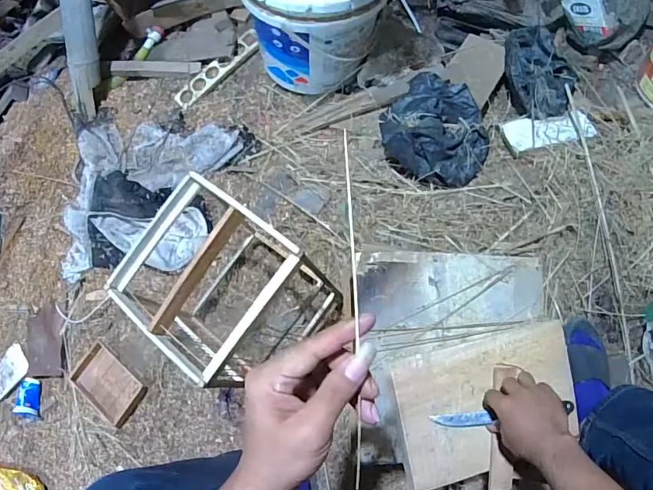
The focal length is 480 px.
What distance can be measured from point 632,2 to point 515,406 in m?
1.16

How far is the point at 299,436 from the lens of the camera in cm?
29.5

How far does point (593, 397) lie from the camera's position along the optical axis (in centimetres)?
69.4

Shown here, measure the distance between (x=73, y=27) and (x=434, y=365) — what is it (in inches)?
43.08

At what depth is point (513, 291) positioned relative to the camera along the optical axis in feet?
2.35

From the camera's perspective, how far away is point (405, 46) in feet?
3.49

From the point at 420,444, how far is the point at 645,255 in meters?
0.68

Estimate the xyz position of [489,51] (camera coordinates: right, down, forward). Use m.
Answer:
(0.402, -0.491, 1.079)

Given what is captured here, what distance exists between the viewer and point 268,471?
299mm

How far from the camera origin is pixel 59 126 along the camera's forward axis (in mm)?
1093

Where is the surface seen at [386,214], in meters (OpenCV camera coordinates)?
(0.120, -0.063, 0.963)

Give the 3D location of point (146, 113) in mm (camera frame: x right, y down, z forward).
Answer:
(-461, -352, 1149)

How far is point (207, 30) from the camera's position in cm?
116.4

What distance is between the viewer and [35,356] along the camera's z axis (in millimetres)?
931

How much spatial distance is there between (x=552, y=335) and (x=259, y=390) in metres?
0.53

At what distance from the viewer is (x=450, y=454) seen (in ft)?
1.99
